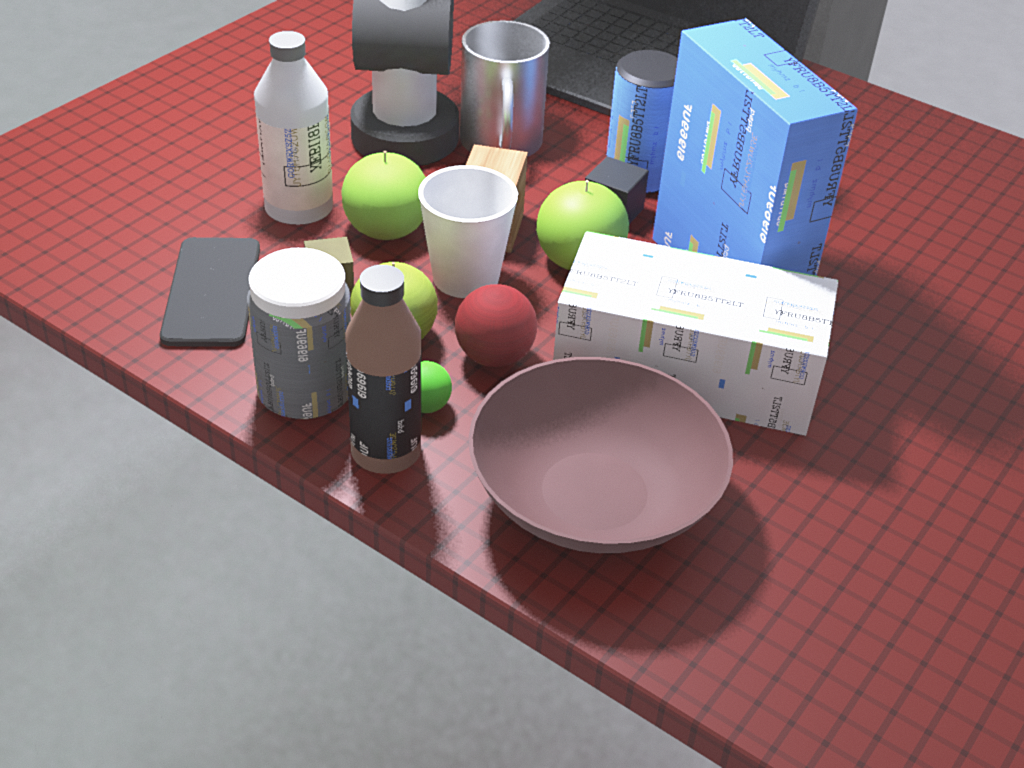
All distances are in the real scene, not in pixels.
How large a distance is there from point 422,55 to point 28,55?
2.30 meters

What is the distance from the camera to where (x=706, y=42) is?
1.09 m

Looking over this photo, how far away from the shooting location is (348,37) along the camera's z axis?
1499mm

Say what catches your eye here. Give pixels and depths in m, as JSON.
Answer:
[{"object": "box", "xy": [703, 325], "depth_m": 1.018}, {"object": "bowl", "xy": [600, 453], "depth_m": 1.022}]

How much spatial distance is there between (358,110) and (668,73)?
0.31 m

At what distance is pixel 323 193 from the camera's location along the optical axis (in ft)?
4.02

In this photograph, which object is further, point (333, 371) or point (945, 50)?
point (945, 50)

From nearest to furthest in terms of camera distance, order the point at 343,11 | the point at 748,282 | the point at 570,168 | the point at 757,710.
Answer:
the point at 757,710
the point at 748,282
the point at 570,168
the point at 343,11

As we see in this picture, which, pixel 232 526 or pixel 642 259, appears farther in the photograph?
pixel 232 526

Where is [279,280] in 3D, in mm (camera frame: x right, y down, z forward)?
(-170, -76, 982)

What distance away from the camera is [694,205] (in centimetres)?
115.4

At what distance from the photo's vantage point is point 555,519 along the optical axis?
0.97m

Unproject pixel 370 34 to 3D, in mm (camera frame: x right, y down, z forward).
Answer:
(-129, -319, 1228)

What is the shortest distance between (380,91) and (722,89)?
36.8cm

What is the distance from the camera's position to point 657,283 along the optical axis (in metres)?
1.05

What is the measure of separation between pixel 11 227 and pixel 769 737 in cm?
79.8

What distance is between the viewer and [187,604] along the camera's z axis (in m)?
2.02

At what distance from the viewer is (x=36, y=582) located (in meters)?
2.04
